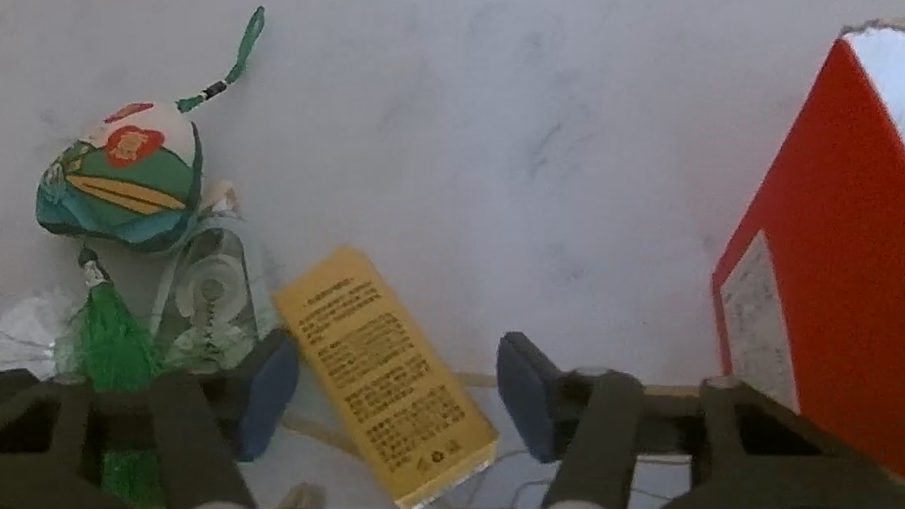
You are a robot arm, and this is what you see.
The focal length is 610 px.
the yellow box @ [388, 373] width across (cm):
3.1
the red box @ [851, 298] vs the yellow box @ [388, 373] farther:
yellow box
